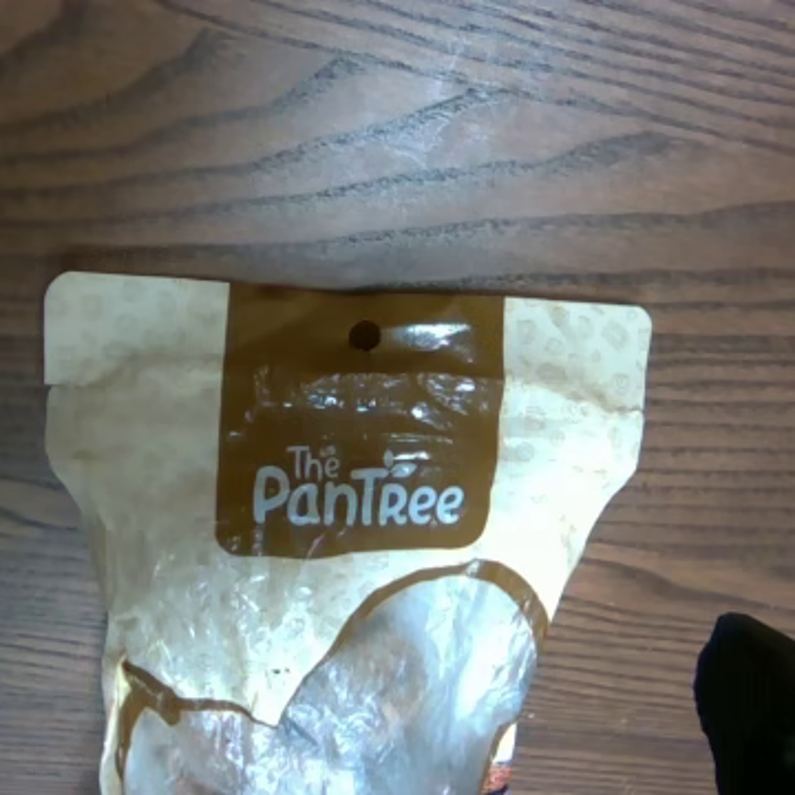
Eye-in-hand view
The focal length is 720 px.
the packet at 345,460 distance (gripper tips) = 8.0 centimetres.
